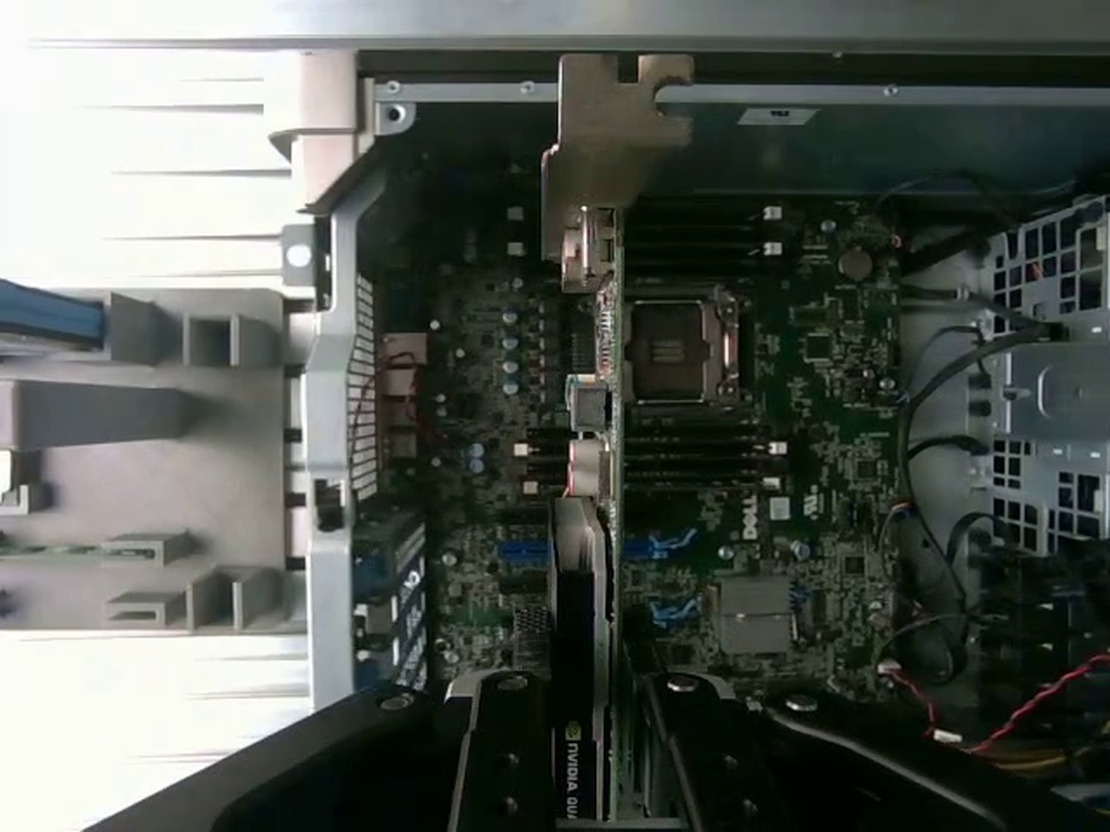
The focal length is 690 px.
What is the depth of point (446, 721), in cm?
10.0
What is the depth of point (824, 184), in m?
0.39
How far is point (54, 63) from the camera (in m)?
0.41
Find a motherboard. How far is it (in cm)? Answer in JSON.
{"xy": [757, 311], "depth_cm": 40.6}
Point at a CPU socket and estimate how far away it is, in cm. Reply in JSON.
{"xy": [684, 342], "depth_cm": 40.3}
